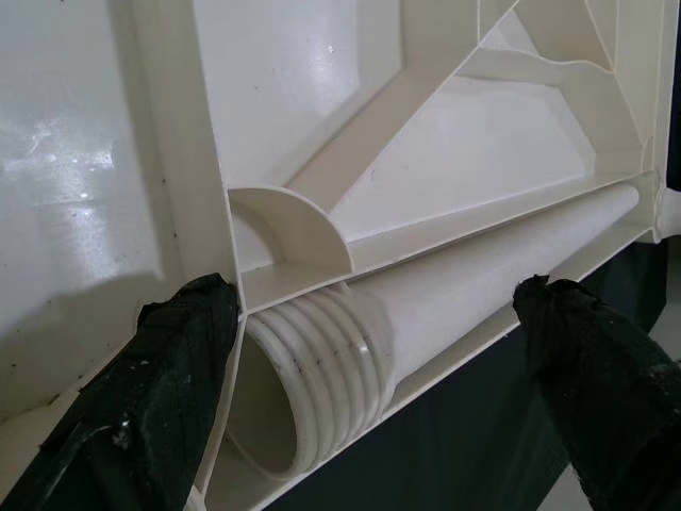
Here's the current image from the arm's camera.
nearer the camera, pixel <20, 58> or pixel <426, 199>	Pixel <20, 58>
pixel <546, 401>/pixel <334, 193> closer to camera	Pixel <546, 401>
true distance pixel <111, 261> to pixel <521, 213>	17.9 cm
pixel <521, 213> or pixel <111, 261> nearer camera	Pixel <111, 261>
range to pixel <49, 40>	10.1 cm
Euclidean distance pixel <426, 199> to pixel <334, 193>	5.7 cm
